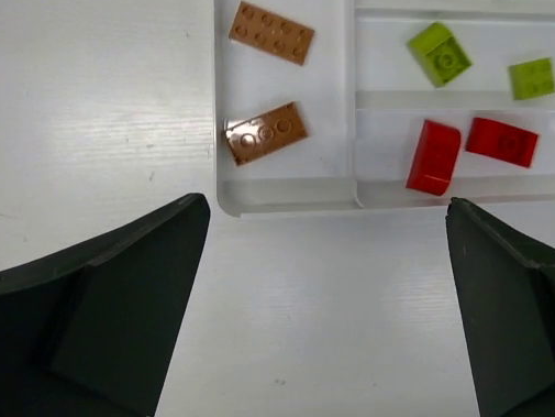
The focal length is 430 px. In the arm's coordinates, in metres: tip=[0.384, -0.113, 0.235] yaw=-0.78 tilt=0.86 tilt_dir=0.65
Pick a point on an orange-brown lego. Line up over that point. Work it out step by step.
Orange-brown lego: pixel (259, 29)
Going straight down, the gripper lands at: (291, 166)
Error right in the picture ~ -0.027 m
Error up in the picture ~ 0.113 m
Picture right, in the arm's axes = (cos(yaw), sin(yaw)) = (cos(-0.78), sin(-0.78)) = (0.711, -0.703)
Picture up, in the arm's axes = (-sin(yaw), cos(yaw)) = (0.703, 0.711)
Move = error right * picture right + error up * picture up = -0.027 * (0.711, -0.703) + 0.113 * (0.703, 0.711) = (0.060, 0.099) m
New position = tip + move = (0.384, -0.113) + (0.060, 0.099) = (0.444, -0.014) m
Length of the move = sqrt(0.060**2 + 0.099**2) = 0.116 m
Lined up before the move (within 0.02 m)? 0.116 >= 0.02, so no
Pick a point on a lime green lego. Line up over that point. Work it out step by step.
Lime green lego: pixel (443, 59)
Going straight down, the gripper lands at: (291, 166)
Error right in the picture ~ 0.128 m
Error up in the picture ~ 0.093 m
Picture right, in the arm's axes = (cos(yaw), sin(yaw)) = (cos(-0.78), sin(-0.78)) = (0.711, -0.703)
Picture up, in the arm's axes = (-sin(yaw), cos(yaw)) = (0.703, 0.711)
Move = error right * picture right + error up * picture up = 0.128 * (0.711, -0.703) + 0.093 * (0.703, 0.711) = (0.156, -0.024) m
New position = tip + move = (0.384, -0.113) + (0.156, -0.024) = (0.540, -0.137) m
Length of the move = sqrt(0.156**2 + (-0.024)**2) = 0.158 m
Lined up before the move (within 0.02 m)? 0.158 >= 0.02, so no
